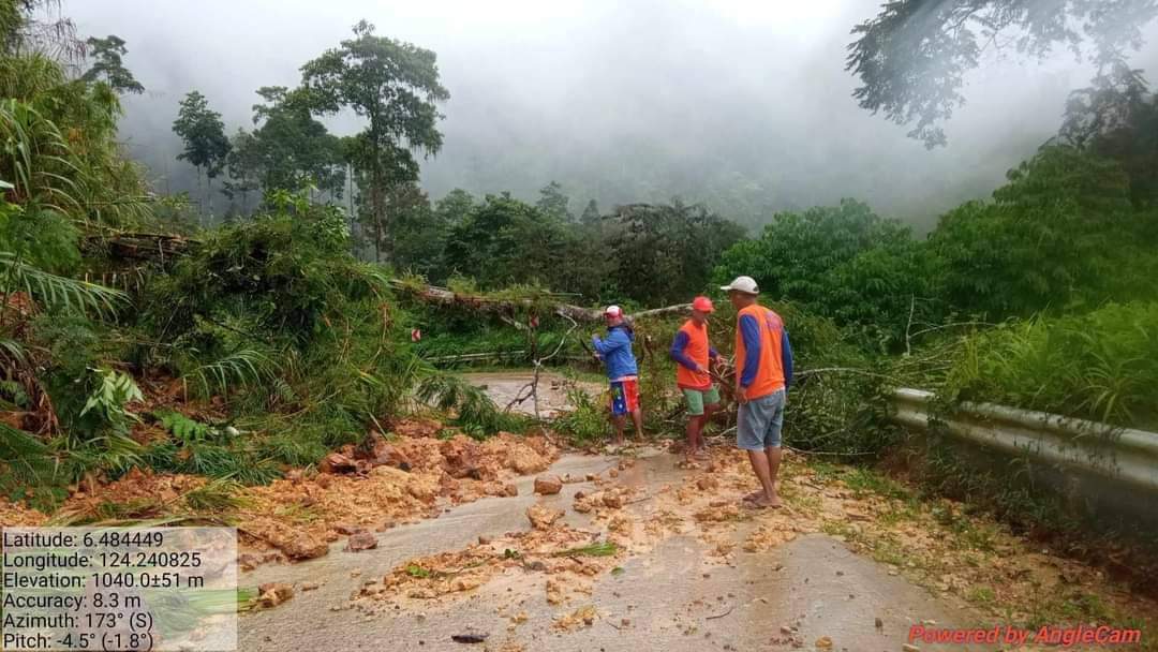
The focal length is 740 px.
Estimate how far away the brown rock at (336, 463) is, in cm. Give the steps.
Opposite edges: (319, 462), (357, 464)
Physical size ≈ 31.6 cm
Size in the image = √((357 - 319)² + (464 - 462)²) = 38 px
Distance from the camera = focal length × physical size / size in the image = 740 × 31.6 / 38 = 615.4 cm
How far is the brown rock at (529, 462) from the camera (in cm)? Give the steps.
Opposite edges: (508, 461), (550, 460)
Physical size ≈ 38.9 cm
Size in the image = √((550 - 508)² + (461 - 460)²) = 42 px
Distance from the camera = focal length × physical size / size in the image = 740 × 38.9 / 42 = 685.4 cm
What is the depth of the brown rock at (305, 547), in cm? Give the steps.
Opposite edges: (281, 551), (328, 543)
Physical size ≈ 27.9 cm
Size in the image = √((328 - 281)² + (551 - 543)²) = 48 px
Distance from the camera = focal length × physical size / size in the image = 740 × 27.9 / 48 = 430.1 cm
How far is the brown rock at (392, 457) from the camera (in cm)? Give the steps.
Opposite edges: (373, 452), (410, 461)
Physical size ≈ 32.8 cm
Size in the image = √((410 - 373)² + (461 - 452)²) = 38 px
Distance from the camera = focal length × physical size / size in the image = 740 × 32.8 / 38 = 638.7 cm
